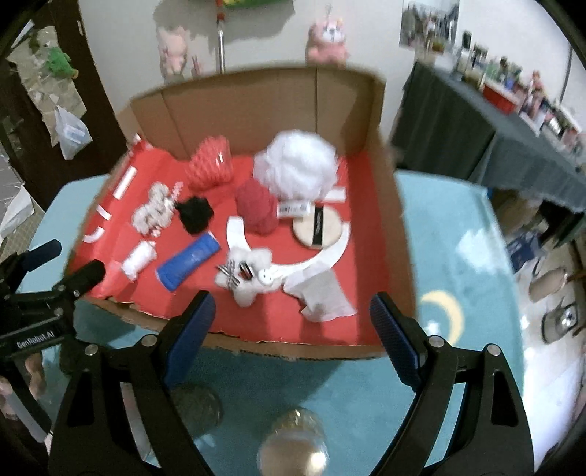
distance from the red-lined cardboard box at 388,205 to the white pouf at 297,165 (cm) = 10.0
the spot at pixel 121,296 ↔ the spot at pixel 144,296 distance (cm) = 3.7
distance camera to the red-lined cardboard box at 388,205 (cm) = 19.2
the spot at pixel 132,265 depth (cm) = 20.8
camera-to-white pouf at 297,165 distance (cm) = 22.7
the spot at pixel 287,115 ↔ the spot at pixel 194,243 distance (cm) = 19.2
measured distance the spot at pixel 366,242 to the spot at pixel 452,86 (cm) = 74.9
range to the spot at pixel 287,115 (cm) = 26.1
